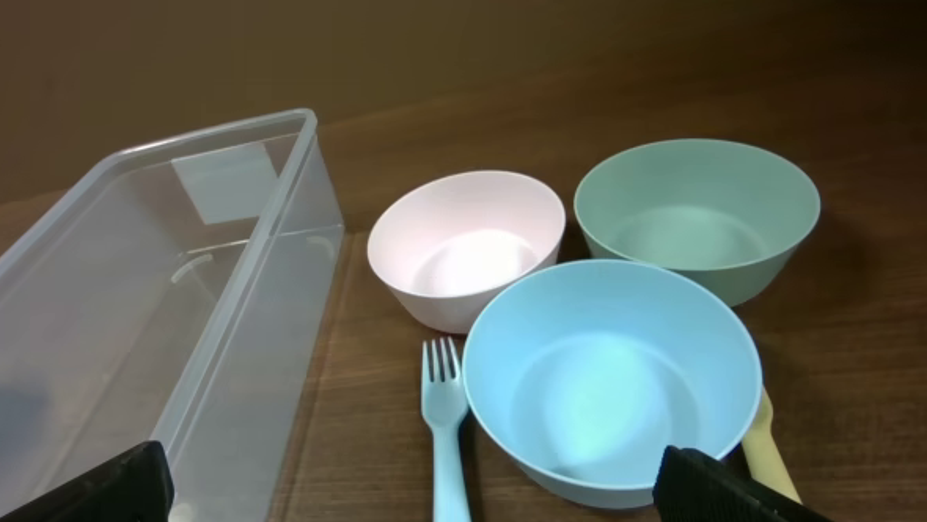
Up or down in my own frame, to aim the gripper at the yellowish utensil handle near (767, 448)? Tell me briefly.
Go down.
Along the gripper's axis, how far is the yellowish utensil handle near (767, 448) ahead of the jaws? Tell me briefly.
About 0.10 metres, forward only.
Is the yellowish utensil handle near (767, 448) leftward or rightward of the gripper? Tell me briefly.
Right, that's it.
